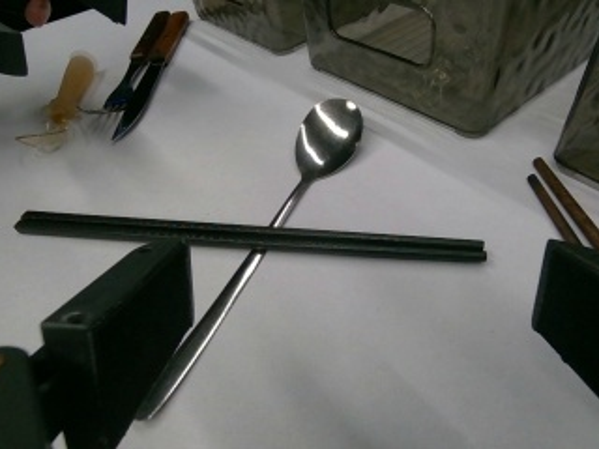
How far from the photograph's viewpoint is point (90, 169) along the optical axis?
26.2cm

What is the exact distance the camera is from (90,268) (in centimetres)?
20.3

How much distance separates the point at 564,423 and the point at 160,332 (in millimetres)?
123

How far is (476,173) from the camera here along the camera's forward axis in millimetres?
200

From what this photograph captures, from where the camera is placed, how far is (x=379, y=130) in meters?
0.24

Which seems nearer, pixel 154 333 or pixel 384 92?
pixel 154 333

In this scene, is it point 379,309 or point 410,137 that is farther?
point 410,137

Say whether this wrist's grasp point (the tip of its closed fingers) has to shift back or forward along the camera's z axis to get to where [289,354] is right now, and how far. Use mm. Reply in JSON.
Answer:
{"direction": "forward", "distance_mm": 42}

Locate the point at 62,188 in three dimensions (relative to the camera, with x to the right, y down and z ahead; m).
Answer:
(-0.143, -0.022, 0.254)

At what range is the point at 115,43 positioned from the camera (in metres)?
0.40

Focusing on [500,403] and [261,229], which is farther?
[261,229]

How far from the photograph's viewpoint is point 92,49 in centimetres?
40.1

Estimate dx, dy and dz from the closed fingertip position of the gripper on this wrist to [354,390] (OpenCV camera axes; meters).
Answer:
(0.004, 0.051, 0.028)

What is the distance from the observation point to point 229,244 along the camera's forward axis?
0.640 feet

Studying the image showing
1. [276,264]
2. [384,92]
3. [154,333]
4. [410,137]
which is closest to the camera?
[154,333]

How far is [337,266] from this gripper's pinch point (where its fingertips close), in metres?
0.07

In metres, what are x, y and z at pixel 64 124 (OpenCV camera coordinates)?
(-0.171, -0.073, 0.304)

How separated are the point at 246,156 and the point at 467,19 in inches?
5.33

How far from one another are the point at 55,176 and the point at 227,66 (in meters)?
0.15

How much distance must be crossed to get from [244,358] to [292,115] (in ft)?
0.54

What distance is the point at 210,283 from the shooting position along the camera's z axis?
0.601ft

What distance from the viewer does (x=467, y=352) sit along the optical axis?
0.461ft

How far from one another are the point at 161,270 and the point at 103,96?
0.999 ft

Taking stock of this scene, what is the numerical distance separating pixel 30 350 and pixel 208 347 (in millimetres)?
78

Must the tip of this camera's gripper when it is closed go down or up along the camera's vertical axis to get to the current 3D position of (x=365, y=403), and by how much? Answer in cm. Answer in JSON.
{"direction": "down", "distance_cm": 5.4}

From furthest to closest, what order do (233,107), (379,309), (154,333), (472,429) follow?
(233,107) → (379,309) → (472,429) → (154,333)

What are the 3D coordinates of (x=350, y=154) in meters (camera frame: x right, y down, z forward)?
(0.028, -0.038, 0.218)
